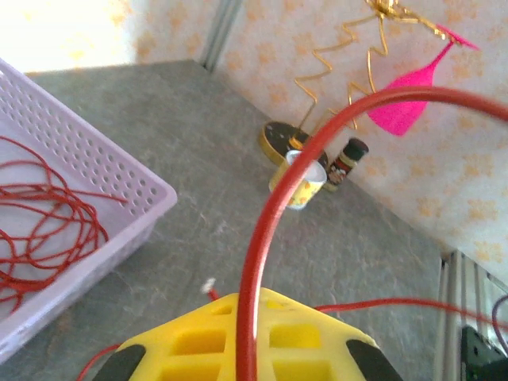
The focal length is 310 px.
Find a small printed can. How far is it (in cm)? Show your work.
Pixel: (355, 148)
Opposite edges: (324, 186), (362, 141)
Apparent size = √((362 - 324)² + (186 - 141)²) = 59 px
True size ≈ 10.8 cm
Depth = focal length · true size / apparent size = 310 · 10.8 / 59 = 56.7 cm
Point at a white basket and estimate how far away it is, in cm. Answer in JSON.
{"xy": [89, 160], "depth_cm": 34.0}
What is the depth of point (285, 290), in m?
0.39
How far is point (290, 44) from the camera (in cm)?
68.5
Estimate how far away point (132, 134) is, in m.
0.47
